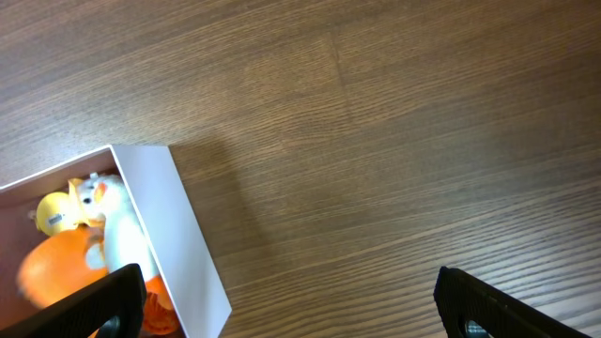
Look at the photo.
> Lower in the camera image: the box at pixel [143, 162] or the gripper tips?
The gripper tips.
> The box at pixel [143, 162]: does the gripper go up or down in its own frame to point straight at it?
Down.
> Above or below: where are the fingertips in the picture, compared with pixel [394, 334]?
Above.
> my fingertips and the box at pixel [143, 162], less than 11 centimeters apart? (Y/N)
N.
